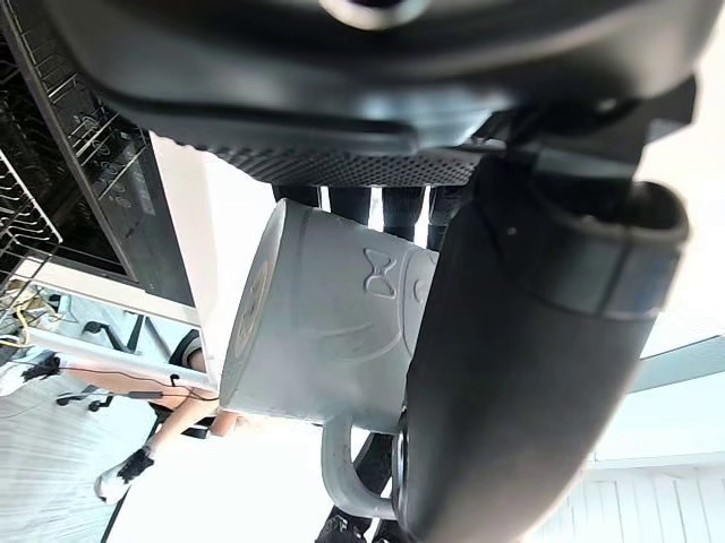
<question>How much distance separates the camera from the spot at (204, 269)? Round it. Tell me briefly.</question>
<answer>Close to 45 cm.</answer>
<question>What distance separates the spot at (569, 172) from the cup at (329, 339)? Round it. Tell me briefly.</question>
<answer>It's about 7 cm.</answer>
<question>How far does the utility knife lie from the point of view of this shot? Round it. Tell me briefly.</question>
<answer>I can't tell, because I don't see any utility knife.</answer>
